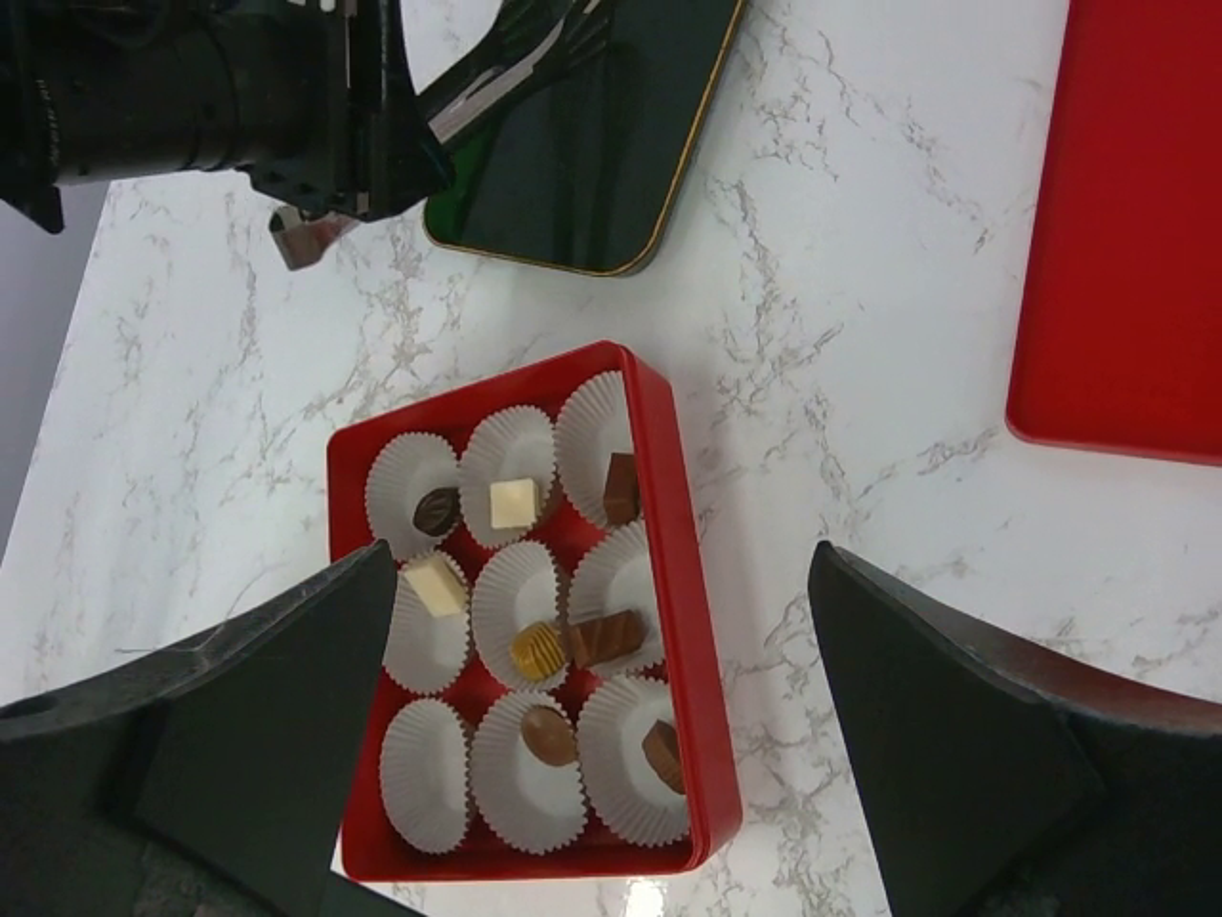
- How far into the scene is the red box at pixel 379,854, counting from the camera? Tell me briefly.
- Its depth is about 39.7 cm.
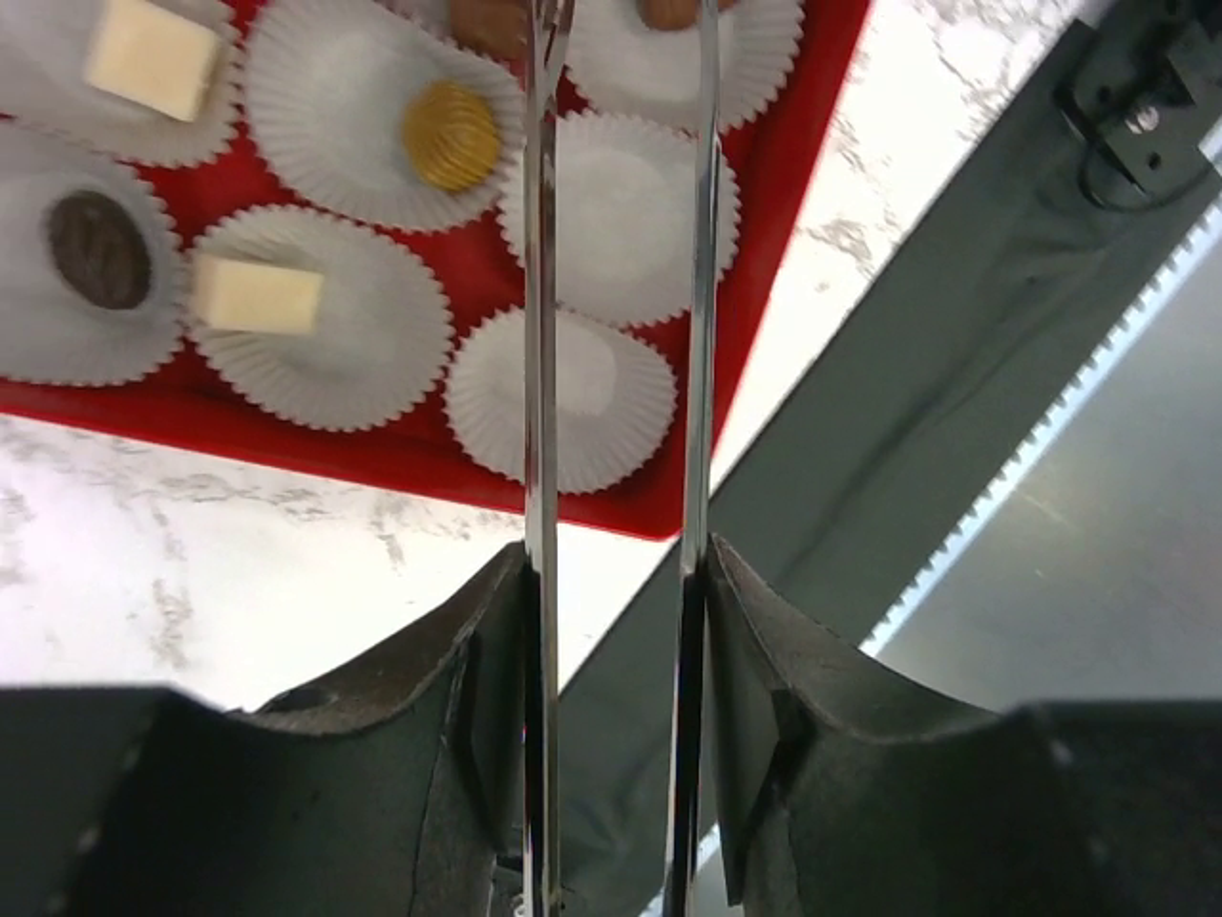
- How far into the scene is the red box at pixel 184,409, counting from the camera? Tell me briefly.
- Its depth is about 22.7 cm.
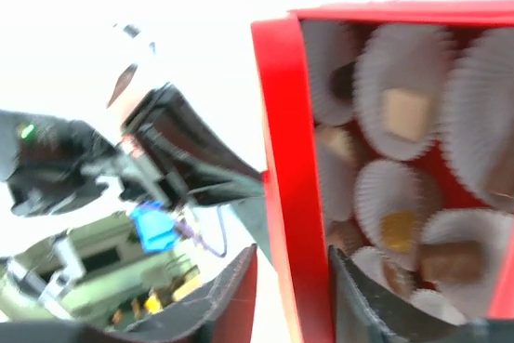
- How far into the scene is the cream chocolate at pixel 455,262, counting from the camera? Tell me briefly.
- Its depth is about 22.2 cm.
